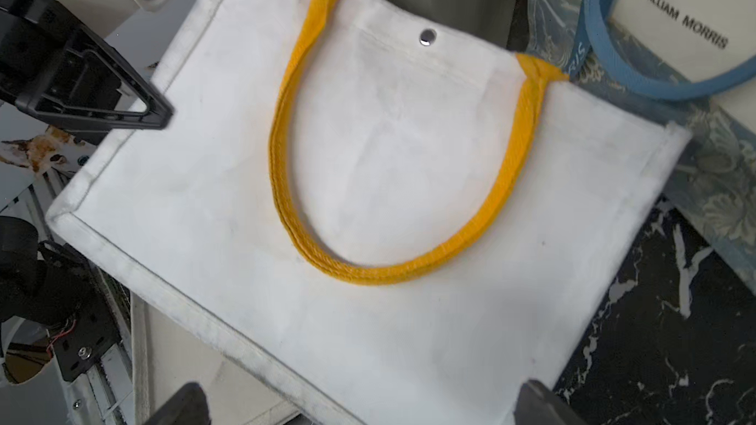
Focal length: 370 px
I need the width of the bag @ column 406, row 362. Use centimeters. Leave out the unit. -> 27.4
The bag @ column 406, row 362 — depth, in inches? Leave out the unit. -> 8.1
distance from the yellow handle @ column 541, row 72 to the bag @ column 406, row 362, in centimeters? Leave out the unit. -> 17.3
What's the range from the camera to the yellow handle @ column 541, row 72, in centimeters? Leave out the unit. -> 21.3
